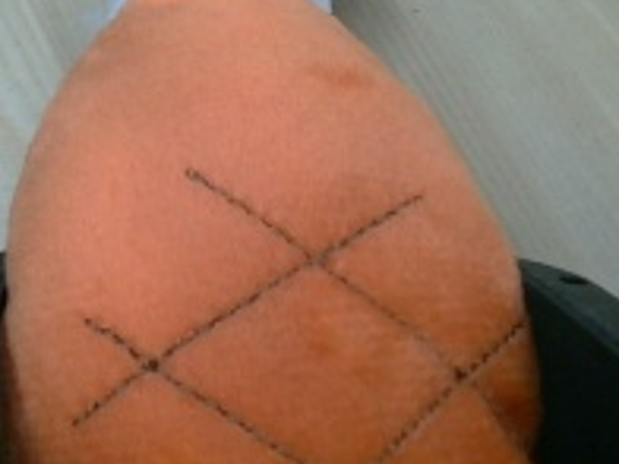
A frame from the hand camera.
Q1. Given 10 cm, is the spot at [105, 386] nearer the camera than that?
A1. Yes.

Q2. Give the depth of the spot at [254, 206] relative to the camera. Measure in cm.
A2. 7 cm from the camera.

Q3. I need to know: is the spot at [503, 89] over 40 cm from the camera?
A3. No.

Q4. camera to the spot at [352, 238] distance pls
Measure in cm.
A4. 8 cm or so.

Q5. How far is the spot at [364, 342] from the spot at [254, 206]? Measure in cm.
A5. About 2 cm apart.

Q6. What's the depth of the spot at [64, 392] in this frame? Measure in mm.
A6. The spot at [64, 392] sits about 68 mm away.

